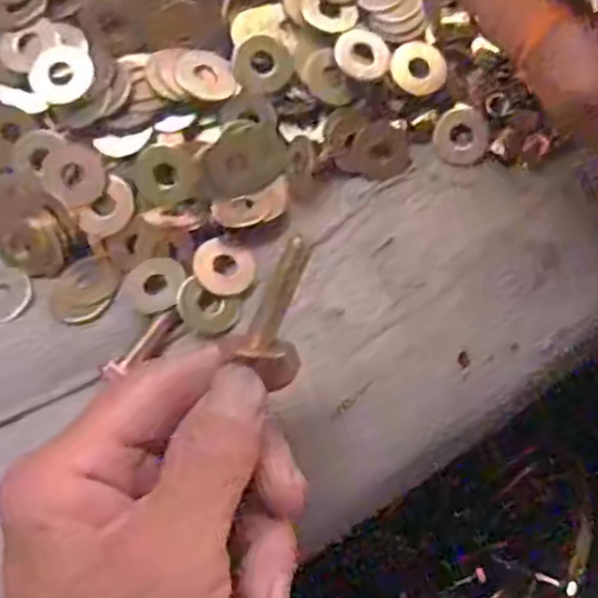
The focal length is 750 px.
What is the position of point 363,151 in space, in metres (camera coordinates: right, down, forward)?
(0.025, -0.055, 0.278)

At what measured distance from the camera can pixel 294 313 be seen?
0.261m

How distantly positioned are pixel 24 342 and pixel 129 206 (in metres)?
0.058

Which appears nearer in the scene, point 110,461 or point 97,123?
point 110,461

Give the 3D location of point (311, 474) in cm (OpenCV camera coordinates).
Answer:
(0.5, 5.7, 25.0)

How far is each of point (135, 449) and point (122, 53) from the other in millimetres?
139

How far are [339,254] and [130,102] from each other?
87 millimetres

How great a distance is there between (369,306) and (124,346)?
8.4 centimetres

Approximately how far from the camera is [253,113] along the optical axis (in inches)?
10.84

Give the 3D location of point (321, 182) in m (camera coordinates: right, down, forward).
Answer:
(0.010, -0.043, 0.276)

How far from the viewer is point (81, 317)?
27.2cm

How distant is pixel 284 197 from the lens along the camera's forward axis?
0.905ft

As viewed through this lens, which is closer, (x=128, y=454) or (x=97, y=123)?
(x=128, y=454)

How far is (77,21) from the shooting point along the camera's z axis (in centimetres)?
26.7

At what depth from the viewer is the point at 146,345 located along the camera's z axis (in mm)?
260

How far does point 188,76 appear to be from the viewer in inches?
10.49

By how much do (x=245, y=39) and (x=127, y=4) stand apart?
0.040m

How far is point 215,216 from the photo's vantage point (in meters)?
0.271

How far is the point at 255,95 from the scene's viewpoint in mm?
274

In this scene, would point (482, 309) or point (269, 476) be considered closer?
point (269, 476)

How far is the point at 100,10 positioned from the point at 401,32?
0.104 meters
